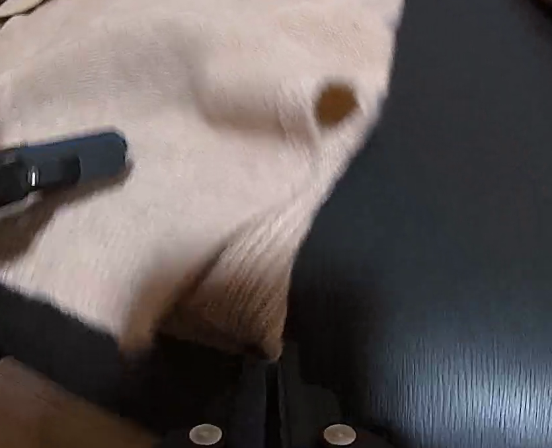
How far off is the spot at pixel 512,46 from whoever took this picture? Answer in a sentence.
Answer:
The estimated depth of the spot at pixel 512,46 from the camera is 0.182 m.
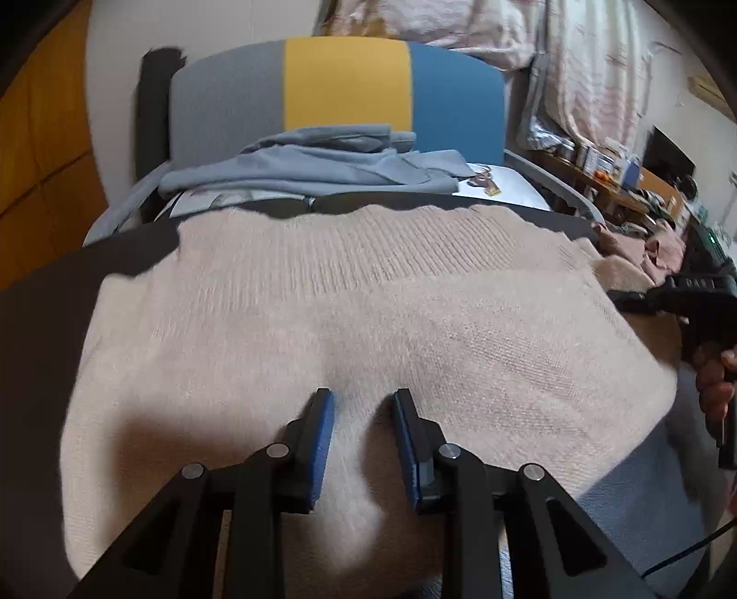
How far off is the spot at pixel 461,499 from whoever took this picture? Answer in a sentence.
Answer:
The estimated depth of the spot at pixel 461,499 from the camera is 0.057 m.
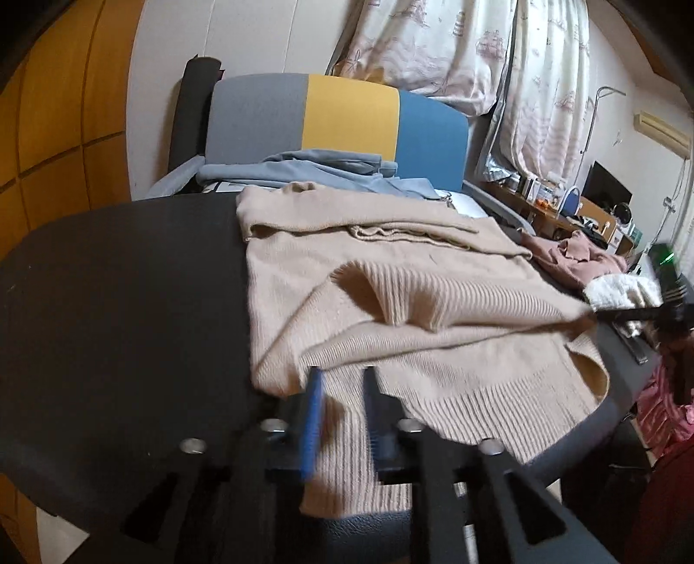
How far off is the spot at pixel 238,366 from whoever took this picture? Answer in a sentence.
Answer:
The estimated depth of the spot at pixel 238,366 from the camera is 0.177 m.
